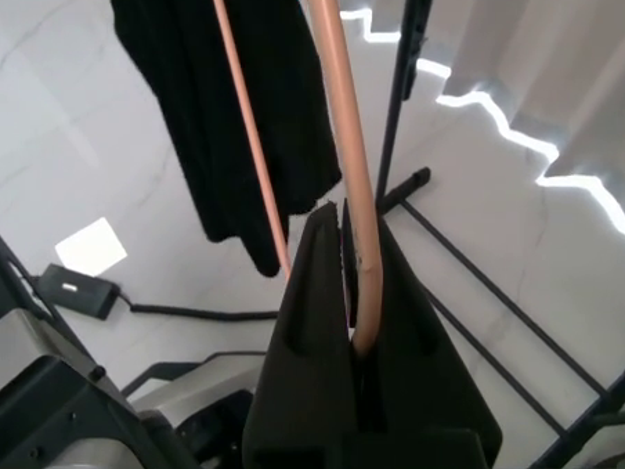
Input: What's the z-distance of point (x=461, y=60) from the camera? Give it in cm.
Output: Roughly 135.5 centimeters from the viewpoint.
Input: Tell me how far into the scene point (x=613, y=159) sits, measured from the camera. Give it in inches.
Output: About 47.3 inches from the camera.
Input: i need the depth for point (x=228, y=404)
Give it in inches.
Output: About 34.3 inches from the camera.
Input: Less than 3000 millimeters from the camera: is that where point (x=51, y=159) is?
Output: Yep
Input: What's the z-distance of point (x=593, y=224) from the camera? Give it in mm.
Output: 1249 millimeters or so.
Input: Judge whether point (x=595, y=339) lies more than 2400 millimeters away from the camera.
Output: Nope
